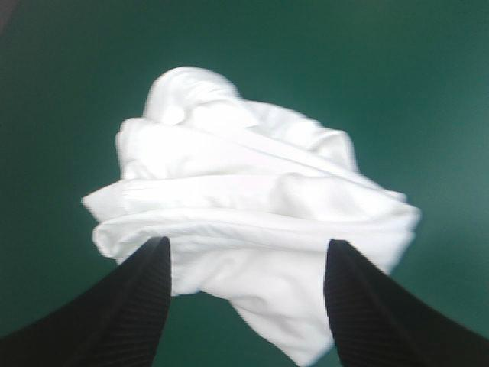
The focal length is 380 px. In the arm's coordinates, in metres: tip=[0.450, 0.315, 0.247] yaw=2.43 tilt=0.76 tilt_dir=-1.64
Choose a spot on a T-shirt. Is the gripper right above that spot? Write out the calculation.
T-shirt: at (252, 192)
Going straight down, the gripper lands at: (356, 260)
Error right in the image ≈ -0.067 m
Error up in the image ≈ 0.048 m
Image right, in the arm's axes = (cos(yaw), sin(yaw)) = (cos(2.43), sin(2.43)) = (-0.757, 0.653)
Image up, in the arm's axes = (-sin(yaw), cos(yaw)) = (-0.653, -0.757)
Move = error right × image right + error up × image up = -0.067 × (-0.757, 0.653) + 0.048 × (-0.653, -0.757) = (0.019, -0.080) m
New position = tip + move = (0.450, 0.315) + (0.019, -0.080) = (0.469, 0.235) m
Distance to move = √(0.019² + (-0.080)²) = 0.082 m
Lined up (within 0.02 m)? 0.082 ≥ 0.02, so no
